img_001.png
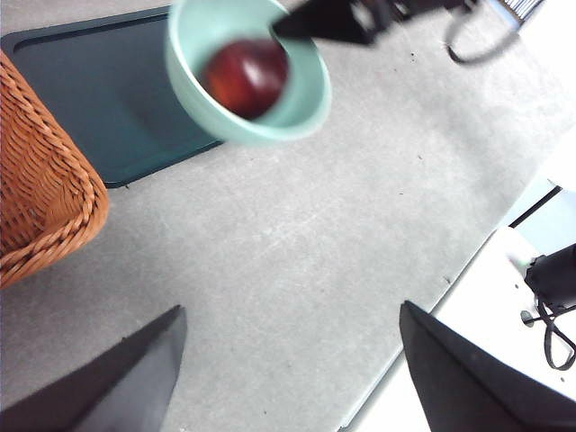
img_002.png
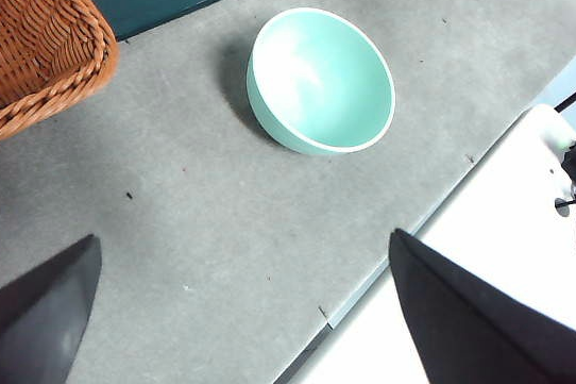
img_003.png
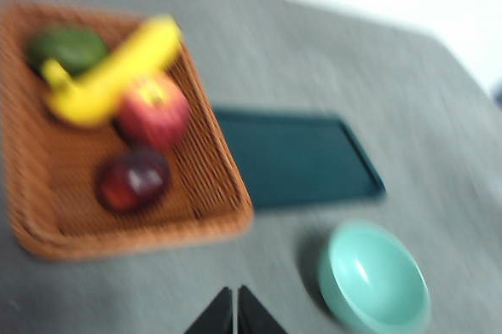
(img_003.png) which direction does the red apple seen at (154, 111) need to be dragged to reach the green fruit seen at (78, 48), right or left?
Left
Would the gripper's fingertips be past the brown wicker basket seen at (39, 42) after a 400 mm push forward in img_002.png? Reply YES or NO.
YES
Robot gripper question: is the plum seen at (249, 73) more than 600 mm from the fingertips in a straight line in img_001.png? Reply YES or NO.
NO
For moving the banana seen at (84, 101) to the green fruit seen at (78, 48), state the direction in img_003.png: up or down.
Up
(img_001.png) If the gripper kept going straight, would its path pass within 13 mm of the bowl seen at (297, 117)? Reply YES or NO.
NO
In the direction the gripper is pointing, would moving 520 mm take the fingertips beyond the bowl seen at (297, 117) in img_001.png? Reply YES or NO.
YES
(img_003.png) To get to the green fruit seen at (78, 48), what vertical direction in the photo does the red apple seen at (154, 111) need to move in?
Up
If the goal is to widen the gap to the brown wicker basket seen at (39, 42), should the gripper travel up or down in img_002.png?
Down
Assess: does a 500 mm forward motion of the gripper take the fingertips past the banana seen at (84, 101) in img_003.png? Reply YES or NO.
YES
